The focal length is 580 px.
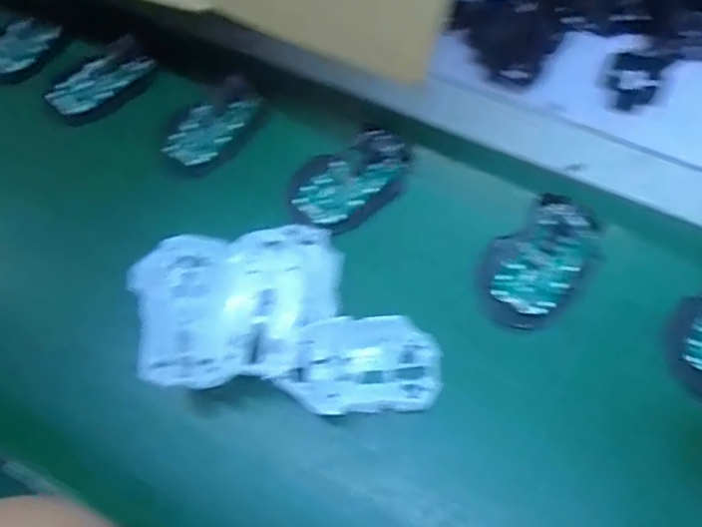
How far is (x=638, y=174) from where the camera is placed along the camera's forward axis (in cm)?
50.3

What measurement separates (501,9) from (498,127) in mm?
128

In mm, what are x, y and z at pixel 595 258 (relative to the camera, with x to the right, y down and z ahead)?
(193, -4, 459)

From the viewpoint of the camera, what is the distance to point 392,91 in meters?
0.511

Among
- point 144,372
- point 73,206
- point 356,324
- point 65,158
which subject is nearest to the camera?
point 144,372

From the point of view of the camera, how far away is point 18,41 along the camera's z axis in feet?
1.871

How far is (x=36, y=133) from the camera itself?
2.619ft

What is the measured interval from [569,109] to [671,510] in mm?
337

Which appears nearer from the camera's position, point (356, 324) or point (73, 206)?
point (356, 324)

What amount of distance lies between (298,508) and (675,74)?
1.623ft

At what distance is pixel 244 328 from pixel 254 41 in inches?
9.61

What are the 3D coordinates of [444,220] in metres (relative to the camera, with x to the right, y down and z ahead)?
(0.083, -0.039, 0.517)

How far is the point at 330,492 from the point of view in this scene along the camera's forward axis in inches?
15.85

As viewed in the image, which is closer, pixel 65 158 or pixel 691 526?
pixel 691 526

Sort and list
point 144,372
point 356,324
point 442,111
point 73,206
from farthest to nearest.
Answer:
point 73,206
point 442,111
point 356,324
point 144,372

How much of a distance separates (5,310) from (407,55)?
3.316ft

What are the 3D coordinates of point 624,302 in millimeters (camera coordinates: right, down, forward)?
(206, 30, 439)

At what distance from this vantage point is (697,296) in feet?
1.452

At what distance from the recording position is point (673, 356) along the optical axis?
0.428m

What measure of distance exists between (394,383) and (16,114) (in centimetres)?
62.7

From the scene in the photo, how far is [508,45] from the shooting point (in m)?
0.548

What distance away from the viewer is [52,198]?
96.3 cm

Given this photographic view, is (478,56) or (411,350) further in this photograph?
(478,56)
